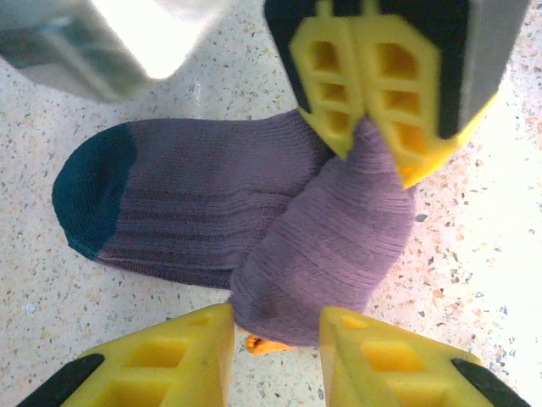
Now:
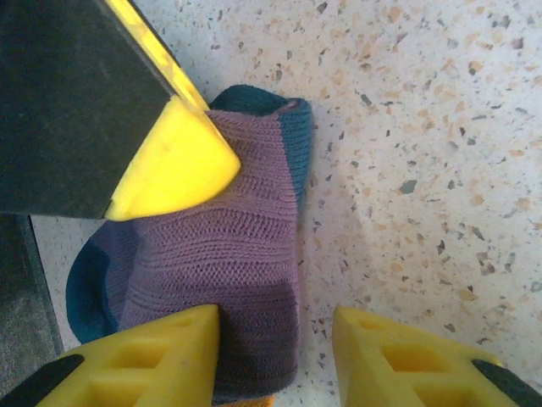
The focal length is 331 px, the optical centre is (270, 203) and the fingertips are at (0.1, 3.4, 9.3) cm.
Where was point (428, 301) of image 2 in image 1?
[412, 294]
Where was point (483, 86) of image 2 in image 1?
[480, 175]
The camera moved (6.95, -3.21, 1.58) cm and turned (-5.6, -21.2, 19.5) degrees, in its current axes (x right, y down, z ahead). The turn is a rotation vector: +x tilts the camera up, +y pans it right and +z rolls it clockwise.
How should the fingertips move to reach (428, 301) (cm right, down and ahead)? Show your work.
In image 1: (412, 294)
Lens distortion: small
With the camera's turn undone = (412, 294) rotated by (5.6, 21.2, -19.5) degrees = (614, 191)
Shift in x = 614 − 428 = 186 px
Pixels from centre = 614 − 270 = 344 px
Depth = (focal length × move right − pixels from centre × move ahead) / shift = (331 × 6.95 − 344 × 1.58) / 186 = (2300.45 − 543.52) / 186 = 1756.93 / 186 = 9.4 cm
Right of the camera = (x − centre x) × depth / focal length = (428 − 270) × 9.4 / 331 = 4.5 cm
Down from the camera = (y − centre y) × depth / focal length = (301 − 203) × 9.4 / 331 = 2.8 cm
From the fingertips = (right, down, depth) − fingertips = (4.5, 2.8, 9.4) − (0.1, 3.4, 9.3) = (4.4, -0.6, 0.1) cm
Is that point where the fingertips would close? maybe
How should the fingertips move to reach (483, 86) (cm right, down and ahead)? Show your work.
In image 1: (480, 175)
Lens distortion: small
With the camera's turn undone = (480, 175) rotated by (5.6, 21.2, -19.5) degrees = (684, -3)
Shift in x = 684 − 483 = 201 px
Pixels from centre = 684 − 270 = 414 px
Depth = (focal length × move right − pixels from centre × move ahead) / shift = (331 × 6.95 − 414 × 1.58) / 201 = (2300.45 − 654.12) / 201 = 1646.33 / 201 = 8.2 cm
Right of the camera = (x − centre x) × depth / focal length = (483 − 270) × 8.2 / 331 = 5.3 cm
Down from the camera = (y − centre y) × depth / focal length = (86 − 203) × 8.2 / 331 = -2.9 cm
From the fingertips = (right, down, depth) − fingertips = (5.3, -2.9, 8.2) − (0.1, 3.4, 9.3) = (5.2, -6.3, -1.1) cm
Is that point where the fingertips would close? no
